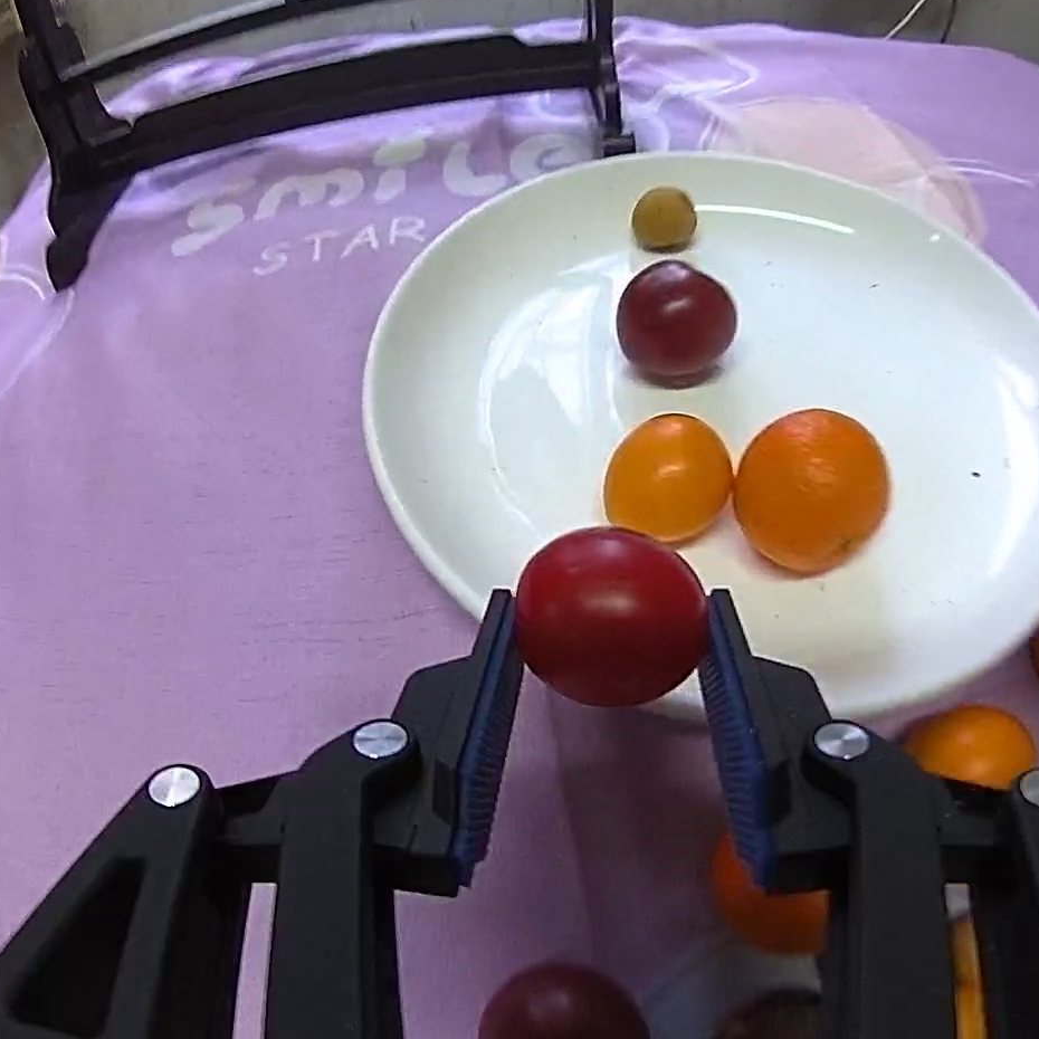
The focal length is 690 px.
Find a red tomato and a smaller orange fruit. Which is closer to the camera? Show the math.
Red tomato: pixel (610, 616), depth: about 10.4 cm
Smaller orange fruit: pixel (666, 479), depth: about 18.8 cm
Compare the depths: 10.4 < 18.8
Closer to the camera: red tomato
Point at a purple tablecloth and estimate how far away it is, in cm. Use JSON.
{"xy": [116, 491], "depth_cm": 21.9}
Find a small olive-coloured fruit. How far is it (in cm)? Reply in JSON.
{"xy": [664, 219], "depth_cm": 28.3}
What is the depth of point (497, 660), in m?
0.099
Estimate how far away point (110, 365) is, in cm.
25.7
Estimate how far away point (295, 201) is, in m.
0.329
